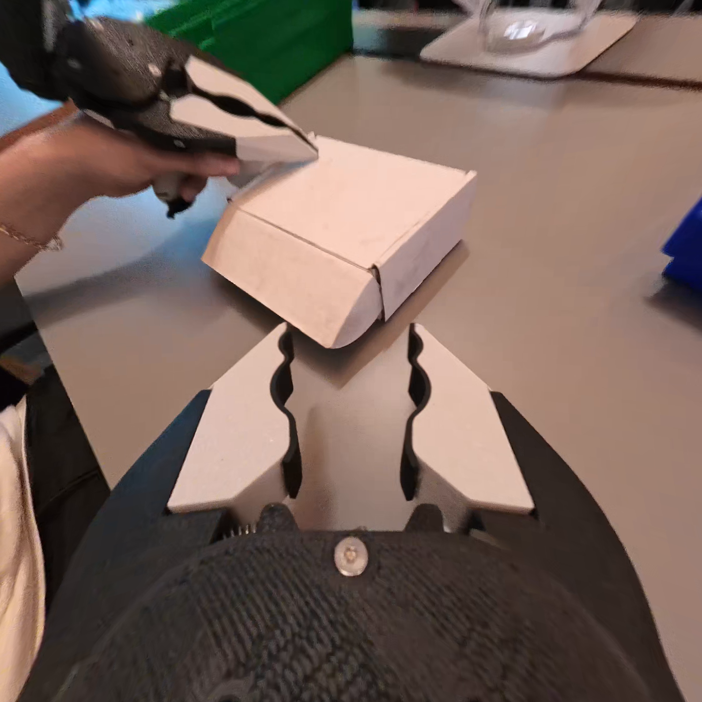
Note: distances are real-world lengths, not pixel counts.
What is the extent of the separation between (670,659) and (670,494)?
63mm

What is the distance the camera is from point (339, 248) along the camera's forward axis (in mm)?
183

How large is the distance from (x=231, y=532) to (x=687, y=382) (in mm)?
230

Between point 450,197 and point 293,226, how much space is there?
10.5cm

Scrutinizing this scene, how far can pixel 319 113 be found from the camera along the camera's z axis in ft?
1.322

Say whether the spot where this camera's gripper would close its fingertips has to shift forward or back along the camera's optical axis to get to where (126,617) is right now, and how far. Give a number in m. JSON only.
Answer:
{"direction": "back", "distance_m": 0.110}

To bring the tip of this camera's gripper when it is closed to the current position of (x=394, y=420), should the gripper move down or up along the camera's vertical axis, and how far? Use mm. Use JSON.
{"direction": "down", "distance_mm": 56}

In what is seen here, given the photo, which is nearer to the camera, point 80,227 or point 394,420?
point 394,420

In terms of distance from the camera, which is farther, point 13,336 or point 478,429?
point 13,336

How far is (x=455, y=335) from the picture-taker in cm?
19.9

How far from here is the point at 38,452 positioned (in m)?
0.272

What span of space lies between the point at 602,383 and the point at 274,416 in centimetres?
18.5

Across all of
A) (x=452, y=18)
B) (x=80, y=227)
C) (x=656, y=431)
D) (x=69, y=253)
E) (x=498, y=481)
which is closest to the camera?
(x=498, y=481)

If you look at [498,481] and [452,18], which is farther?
[452,18]

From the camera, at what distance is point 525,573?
0.048 metres

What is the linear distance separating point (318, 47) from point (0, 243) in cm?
49.4

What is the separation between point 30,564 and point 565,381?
1.264 feet

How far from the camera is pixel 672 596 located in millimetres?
122

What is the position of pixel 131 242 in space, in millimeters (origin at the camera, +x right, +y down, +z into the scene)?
(-244, -121, 328)

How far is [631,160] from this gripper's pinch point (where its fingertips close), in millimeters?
295

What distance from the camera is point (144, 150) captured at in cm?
21.0

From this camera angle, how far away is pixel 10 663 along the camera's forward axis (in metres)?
0.184

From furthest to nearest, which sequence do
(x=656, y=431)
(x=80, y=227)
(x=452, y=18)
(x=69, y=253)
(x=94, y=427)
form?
(x=452, y=18) > (x=80, y=227) > (x=69, y=253) > (x=94, y=427) > (x=656, y=431)

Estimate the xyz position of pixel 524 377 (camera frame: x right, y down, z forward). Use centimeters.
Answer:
(10.4, 1.6, 17.7)

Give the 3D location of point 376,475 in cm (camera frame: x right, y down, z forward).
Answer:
(1.4, 6.9, 16.5)

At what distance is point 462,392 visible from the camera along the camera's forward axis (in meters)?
0.090

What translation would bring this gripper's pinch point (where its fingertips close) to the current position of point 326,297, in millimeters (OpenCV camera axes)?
(-15, -18, 27)
